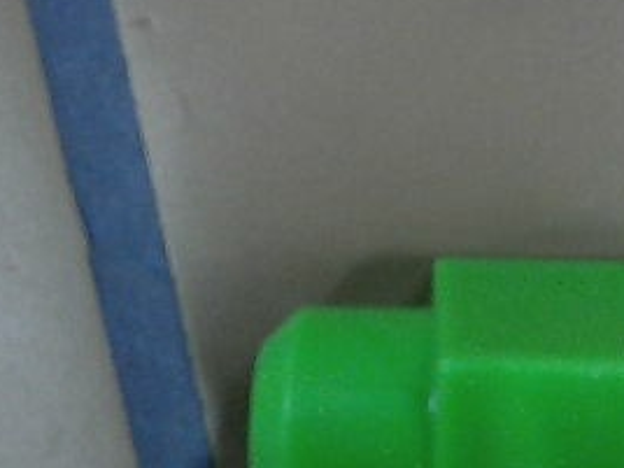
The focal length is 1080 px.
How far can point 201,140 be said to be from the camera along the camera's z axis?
138 mm

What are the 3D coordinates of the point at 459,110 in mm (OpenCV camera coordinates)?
(18, -15, 133)

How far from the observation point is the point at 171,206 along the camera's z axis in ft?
0.463

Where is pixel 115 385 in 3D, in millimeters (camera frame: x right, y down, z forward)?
(-26, 20, 150)

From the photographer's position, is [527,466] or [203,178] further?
[203,178]

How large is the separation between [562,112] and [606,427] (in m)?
0.042

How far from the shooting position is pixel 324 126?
13.6 centimetres

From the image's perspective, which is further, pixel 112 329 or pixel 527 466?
pixel 112 329

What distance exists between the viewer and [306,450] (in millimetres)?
120

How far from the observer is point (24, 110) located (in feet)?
0.455

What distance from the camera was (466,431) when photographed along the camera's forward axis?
110mm

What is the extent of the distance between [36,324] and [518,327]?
6.7cm

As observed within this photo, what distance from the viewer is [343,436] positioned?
11.8 centimetres

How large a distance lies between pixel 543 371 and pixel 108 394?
2.63 inches

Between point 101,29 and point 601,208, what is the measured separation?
66 millimetres

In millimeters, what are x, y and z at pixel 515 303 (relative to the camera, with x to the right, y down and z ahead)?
(23, 8, 123)

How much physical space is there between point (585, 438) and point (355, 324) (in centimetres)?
2.9

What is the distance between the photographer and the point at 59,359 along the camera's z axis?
150 mm

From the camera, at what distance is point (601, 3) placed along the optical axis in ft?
0.416

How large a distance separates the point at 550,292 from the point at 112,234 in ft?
0.186
